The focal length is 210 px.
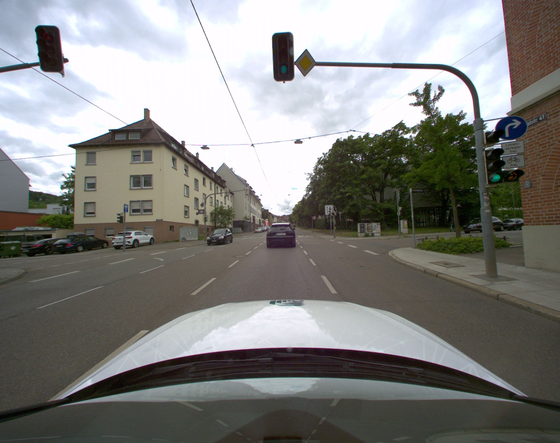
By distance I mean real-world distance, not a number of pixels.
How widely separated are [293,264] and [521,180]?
274 inches

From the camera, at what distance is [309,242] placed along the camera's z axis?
58.7ft

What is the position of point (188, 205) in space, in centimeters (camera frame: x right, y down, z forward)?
(-1347, -211, 2960)

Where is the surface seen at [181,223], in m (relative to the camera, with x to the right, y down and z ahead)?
(-13.47, 0.41, 27.66)

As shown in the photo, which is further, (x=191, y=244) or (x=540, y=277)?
(x=191, y=244)

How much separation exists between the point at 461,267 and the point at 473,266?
325 millimetres

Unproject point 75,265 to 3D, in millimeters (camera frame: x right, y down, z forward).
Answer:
(-10028, 2123, 10092)

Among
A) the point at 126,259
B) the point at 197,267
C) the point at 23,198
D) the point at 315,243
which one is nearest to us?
the point at 197,267

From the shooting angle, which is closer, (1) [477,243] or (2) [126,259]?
(1) [477,243]

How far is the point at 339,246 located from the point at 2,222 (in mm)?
41667

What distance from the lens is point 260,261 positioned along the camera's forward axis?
8615 millimetres

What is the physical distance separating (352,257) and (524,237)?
500 centimetres

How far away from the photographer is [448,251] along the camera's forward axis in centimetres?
833

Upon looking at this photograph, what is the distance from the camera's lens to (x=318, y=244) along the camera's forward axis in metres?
15.7

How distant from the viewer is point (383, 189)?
3150 cm

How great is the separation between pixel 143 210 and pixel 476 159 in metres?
27.6

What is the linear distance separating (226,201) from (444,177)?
4408cm

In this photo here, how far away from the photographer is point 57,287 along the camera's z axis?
603cm

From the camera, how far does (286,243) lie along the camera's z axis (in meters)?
13.4

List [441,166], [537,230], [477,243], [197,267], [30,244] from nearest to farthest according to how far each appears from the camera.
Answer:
[537,230] < [197,267] < [477,243] < [441,166] < [30,244]

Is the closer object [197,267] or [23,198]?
[197,267]

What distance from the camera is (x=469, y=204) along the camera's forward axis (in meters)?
30.5

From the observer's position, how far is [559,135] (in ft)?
15.8
